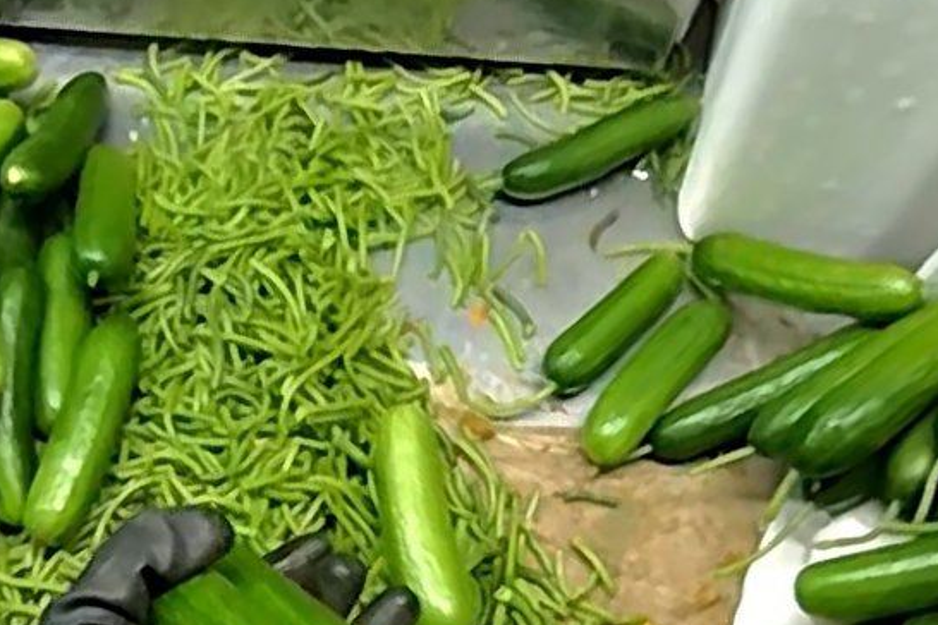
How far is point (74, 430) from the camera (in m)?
0.47
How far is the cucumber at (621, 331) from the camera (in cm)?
54.3
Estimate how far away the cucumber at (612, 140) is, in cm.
59.1
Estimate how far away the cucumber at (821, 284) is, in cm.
51.6
